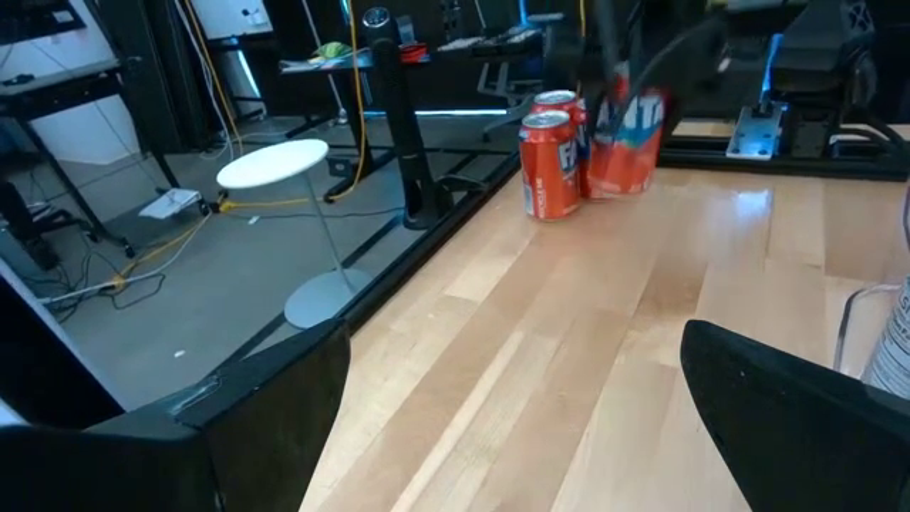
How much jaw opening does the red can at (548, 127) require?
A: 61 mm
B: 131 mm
A
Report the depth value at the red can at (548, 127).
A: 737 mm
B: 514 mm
B
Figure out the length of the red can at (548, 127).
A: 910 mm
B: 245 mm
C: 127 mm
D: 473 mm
C
